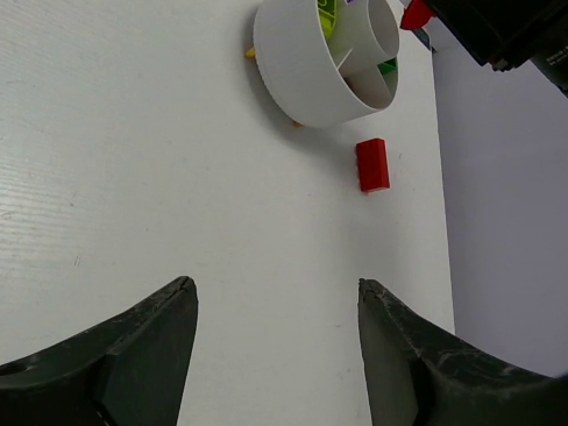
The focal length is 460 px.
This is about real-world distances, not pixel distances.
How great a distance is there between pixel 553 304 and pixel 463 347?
2.469ft

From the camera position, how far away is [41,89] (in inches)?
11.81

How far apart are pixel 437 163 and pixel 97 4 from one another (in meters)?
0.625

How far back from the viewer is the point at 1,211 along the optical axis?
0.884 feet

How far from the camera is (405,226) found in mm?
674

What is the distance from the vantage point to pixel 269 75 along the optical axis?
439 millimetres

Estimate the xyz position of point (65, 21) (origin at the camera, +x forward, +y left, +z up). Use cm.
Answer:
(32.1, 15.0, 13.1)

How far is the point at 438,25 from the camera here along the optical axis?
33.97 inches

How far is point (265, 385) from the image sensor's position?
406 mm

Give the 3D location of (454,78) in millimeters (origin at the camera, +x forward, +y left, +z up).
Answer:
(901, -335, 263)

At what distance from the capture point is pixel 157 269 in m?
0.342

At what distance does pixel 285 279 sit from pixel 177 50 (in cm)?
22.9

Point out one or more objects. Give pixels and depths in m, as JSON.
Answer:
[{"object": "loose red lego", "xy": [371, 164], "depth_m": 0.581}, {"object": "dish", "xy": [290, 47], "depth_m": 0.413}]

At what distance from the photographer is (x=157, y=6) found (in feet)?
1.263

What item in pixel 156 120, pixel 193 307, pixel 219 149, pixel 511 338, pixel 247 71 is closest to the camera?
pixel 193 307

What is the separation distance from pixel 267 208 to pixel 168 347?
33.4 cm

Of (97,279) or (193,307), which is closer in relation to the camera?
(193,307)

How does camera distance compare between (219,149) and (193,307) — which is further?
(219,149)
